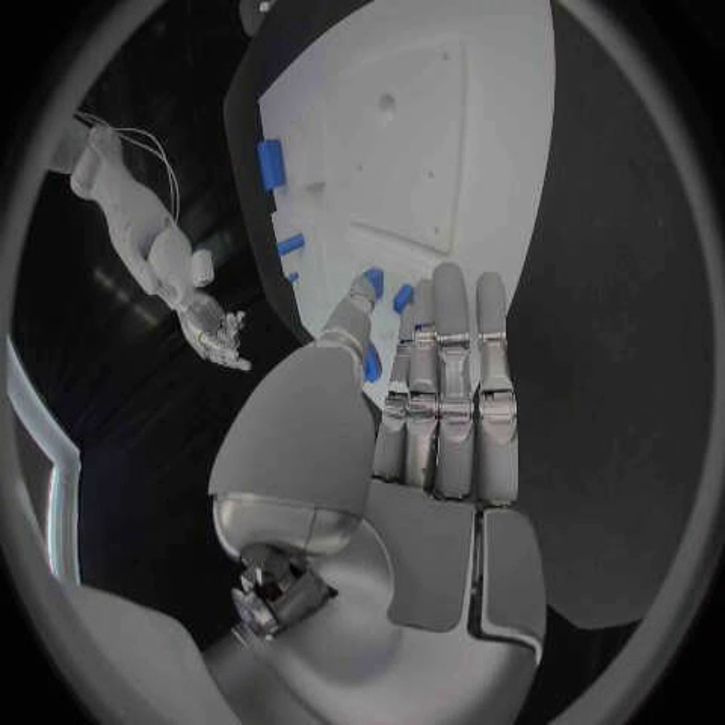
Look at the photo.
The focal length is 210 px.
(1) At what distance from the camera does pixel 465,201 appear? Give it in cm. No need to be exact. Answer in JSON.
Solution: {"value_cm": 11}
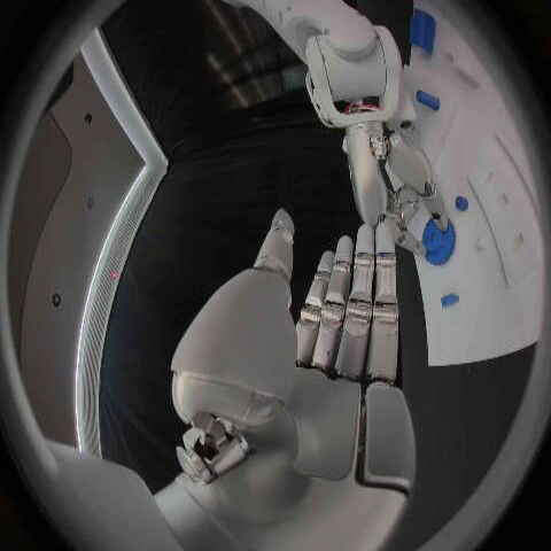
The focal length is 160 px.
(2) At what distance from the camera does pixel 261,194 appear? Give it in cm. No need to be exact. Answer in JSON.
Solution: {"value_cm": 100}
